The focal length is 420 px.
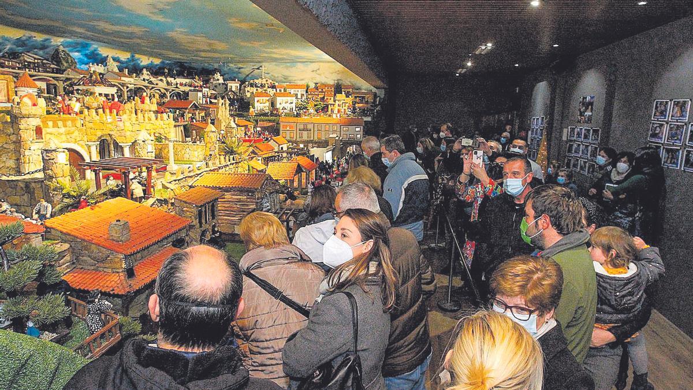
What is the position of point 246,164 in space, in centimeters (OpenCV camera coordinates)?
(-353, -106, 1488)

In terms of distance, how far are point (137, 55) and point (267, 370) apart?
2108cm

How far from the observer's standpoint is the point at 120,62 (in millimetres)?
18891

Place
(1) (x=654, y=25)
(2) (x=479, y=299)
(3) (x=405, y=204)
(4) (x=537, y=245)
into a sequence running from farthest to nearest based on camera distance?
(1) (x=654, y=25)
(3) (x=405, y=204)
(2) (x=479, y=299)
(4) (x=537, y=245)

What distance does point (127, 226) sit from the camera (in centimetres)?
630

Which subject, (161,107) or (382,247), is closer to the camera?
(382,247)

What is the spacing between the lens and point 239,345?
7.43 feet

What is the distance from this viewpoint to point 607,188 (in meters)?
5.55

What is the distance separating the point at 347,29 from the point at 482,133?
36.8ft

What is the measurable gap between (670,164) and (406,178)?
12.3ft

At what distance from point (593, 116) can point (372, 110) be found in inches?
344

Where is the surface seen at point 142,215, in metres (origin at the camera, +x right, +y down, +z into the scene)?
(-3.37, 0.34, 6.99)

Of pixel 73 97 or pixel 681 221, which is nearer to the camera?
pixel 681 221

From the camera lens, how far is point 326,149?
657 inches

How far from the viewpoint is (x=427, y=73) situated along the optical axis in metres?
14.7

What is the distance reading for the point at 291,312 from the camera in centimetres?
217

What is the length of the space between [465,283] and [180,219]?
505cm

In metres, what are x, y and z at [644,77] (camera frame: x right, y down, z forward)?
(4.57, -1.81, 6.47)

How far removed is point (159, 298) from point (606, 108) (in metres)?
8.59

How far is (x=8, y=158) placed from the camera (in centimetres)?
1257

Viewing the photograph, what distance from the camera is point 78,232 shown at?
6.05 meters

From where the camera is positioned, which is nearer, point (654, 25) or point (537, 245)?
point (537, 245)

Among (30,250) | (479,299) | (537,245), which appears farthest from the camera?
(479,299)
